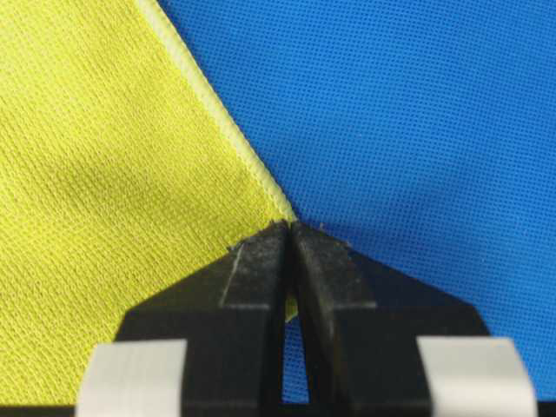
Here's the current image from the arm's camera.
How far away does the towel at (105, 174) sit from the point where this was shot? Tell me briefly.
About 15.8 cm.
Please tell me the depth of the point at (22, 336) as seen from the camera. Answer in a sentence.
I'd say 15.4 cm.
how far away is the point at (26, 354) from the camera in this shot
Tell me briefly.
Approximately 15.4 cm.
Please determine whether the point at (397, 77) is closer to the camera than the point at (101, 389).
No
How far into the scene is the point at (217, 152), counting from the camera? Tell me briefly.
16.2 cm.
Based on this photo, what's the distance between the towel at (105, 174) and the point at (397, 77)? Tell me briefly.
Roughly 8.5 cm.
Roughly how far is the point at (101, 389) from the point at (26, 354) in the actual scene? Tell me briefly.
Estimated: 9.9 cm.
